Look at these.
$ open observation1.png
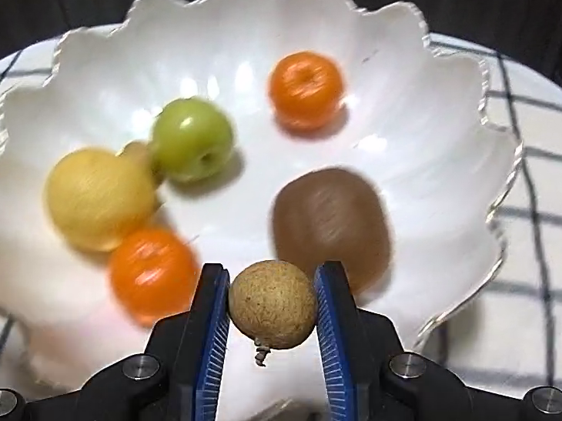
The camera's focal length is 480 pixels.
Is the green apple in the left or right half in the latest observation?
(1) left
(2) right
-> (1) left
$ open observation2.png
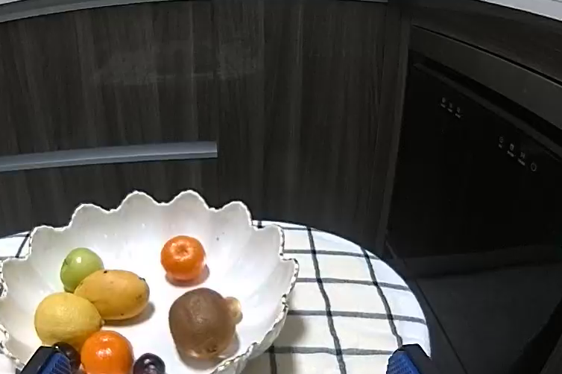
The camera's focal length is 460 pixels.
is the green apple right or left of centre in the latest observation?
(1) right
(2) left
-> (2) left
